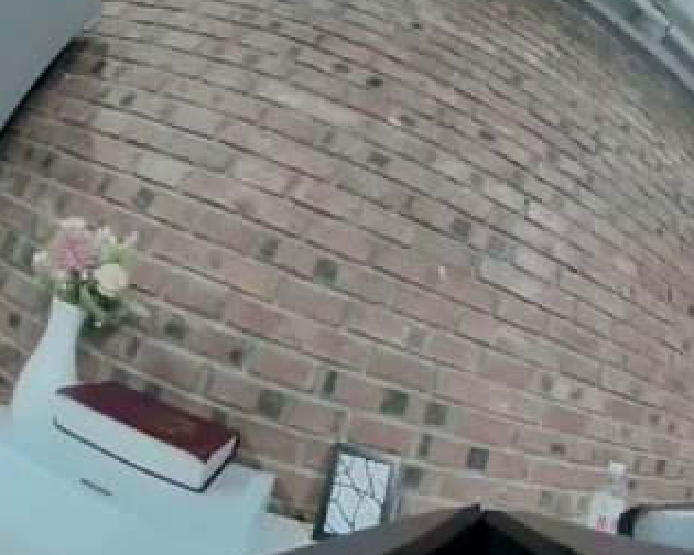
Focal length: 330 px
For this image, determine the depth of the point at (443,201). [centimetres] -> 64.1 centimetres
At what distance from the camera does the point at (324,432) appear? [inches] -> 21.0 inches
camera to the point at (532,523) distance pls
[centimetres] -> 7.4 centimetres
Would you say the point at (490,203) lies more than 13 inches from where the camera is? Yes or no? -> Yes
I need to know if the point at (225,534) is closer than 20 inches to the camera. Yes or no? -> Yes
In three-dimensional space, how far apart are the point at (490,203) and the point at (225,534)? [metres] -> 0.686 metres
